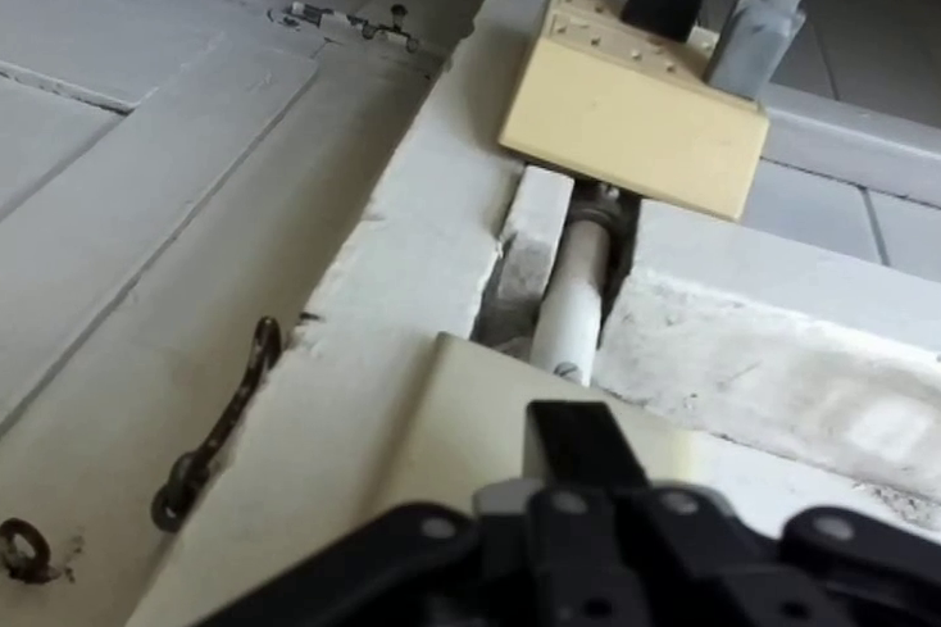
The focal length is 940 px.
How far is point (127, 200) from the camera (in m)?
0.365
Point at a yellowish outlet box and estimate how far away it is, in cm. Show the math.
Location: (622, 119)
Edges: (526, 62), (762, 145)
Apparent size = sqrt((762 - 526)**2 + (145 - 62)**2) = 250 px
Real size ~ 8.5 cm
Distance from the camera = focal length * real size / apparent size = 940 * 8.5 / 250 = 32.0 cm
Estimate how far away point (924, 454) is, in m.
0.290
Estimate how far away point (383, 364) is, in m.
0.232
